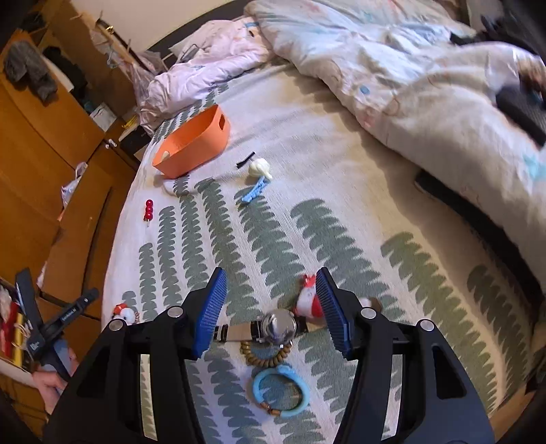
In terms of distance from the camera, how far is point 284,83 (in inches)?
20.99

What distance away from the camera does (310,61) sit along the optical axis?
0.404 m

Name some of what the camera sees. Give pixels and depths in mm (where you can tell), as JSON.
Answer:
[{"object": "brown wooden bead bracelet", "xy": [264, 357]}, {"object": "light blue ring bracelet", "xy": [281, 390]}, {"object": "red-and-white plush clip", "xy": [307, 299], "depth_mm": 177}, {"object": "wristwatch", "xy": [276, 325], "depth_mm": 185}]

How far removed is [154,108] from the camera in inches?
30.10

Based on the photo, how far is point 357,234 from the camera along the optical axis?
22.5 cm

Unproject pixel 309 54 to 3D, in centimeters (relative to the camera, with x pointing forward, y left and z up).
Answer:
(45.8, -11.1, 46.7)

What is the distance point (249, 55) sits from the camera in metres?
0.678

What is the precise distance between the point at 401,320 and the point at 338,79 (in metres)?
0.401

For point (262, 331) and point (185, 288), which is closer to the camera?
point (262, 331)

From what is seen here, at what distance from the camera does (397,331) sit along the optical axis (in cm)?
6.3

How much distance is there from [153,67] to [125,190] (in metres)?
0.916

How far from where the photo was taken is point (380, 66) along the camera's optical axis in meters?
0.265

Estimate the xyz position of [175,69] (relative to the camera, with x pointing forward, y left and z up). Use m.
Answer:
(0.708, 0.424, 0.674)

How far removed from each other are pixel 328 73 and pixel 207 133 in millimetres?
274

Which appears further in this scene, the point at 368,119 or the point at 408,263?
the point at 368,119

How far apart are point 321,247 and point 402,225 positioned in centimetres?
10.1

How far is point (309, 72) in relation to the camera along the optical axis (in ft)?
1.471

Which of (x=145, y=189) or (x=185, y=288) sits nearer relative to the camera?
(x=185, y=288)
